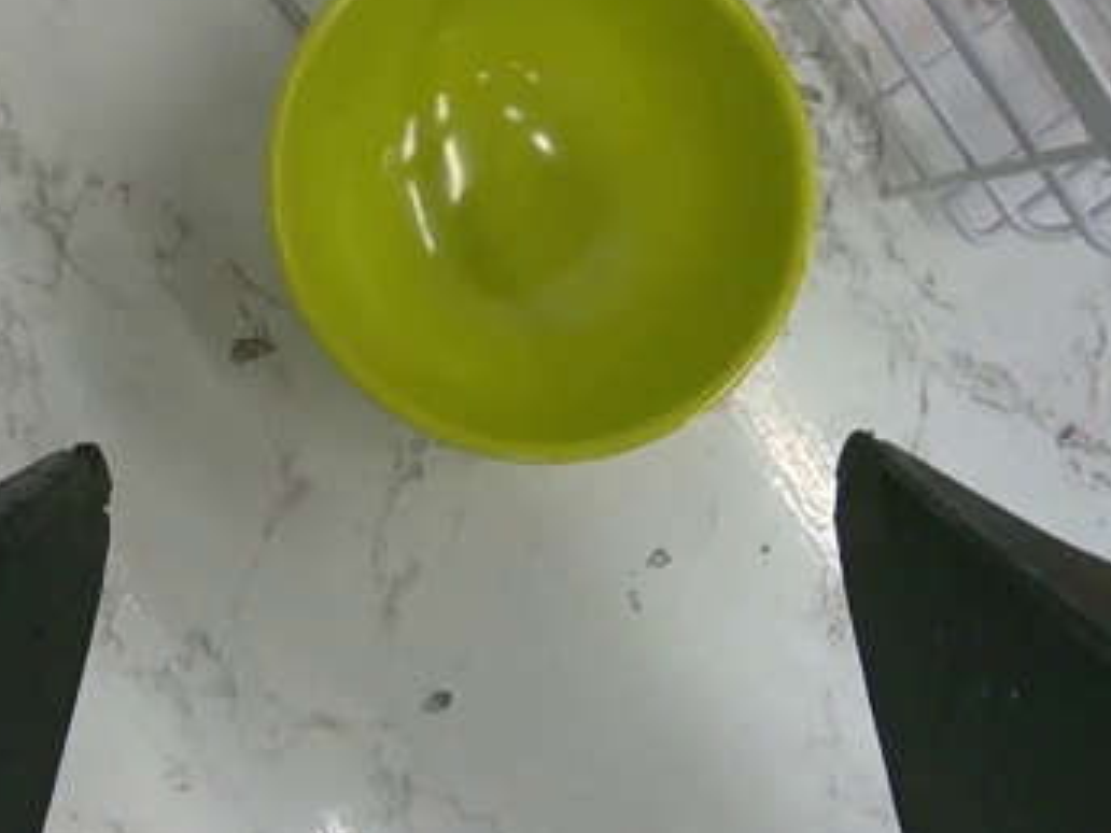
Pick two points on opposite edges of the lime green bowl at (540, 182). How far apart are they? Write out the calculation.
True span ~ 10.8 cm
Opposite edges: (266, 168), (811, 200)
Span in the image = sqrt((811 - 266)**2 + (200 - 168)**2) = 546 px
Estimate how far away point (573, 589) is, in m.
0.305
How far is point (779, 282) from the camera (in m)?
0.253
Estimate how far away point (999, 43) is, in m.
0.331
